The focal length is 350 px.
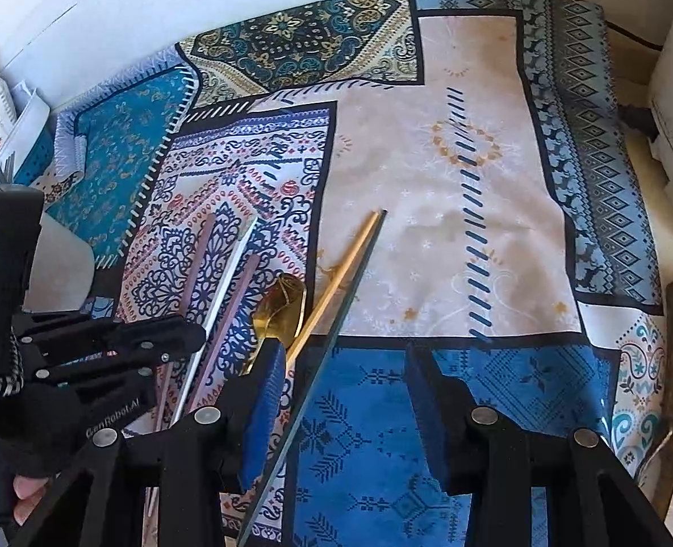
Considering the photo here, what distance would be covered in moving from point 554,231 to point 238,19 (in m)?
0.342

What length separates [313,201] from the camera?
239 millimetres

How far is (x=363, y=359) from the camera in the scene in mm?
197

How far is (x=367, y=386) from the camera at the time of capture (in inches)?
7.51

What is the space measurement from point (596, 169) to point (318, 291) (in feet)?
0.748

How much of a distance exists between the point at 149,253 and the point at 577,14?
0.423 m

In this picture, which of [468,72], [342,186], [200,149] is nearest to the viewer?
[342,186]

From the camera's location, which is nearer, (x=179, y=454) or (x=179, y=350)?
(x=179, y=454)

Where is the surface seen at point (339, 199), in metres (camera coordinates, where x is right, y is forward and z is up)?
(0.002, 0.235, 0.050)

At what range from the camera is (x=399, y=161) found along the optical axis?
23.8cm

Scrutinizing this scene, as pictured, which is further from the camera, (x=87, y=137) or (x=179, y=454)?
(x=87, y=137)

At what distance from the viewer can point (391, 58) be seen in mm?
282

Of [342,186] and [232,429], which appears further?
[342,186]

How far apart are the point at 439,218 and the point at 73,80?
51.3 cm

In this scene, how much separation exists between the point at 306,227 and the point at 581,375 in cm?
19.3

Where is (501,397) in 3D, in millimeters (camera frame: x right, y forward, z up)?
(91, 171, -70)

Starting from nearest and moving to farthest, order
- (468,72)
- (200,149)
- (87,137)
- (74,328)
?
(74,328), (468,72), (200,149), (87,137)

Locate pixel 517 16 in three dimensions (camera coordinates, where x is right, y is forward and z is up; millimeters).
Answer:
(159, 217, 226)

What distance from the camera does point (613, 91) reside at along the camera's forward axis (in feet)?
0.585

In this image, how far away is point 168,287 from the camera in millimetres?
246

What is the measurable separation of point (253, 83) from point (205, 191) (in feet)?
0.461

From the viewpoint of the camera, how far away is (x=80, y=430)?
0.096m

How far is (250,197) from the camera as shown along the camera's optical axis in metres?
0.260
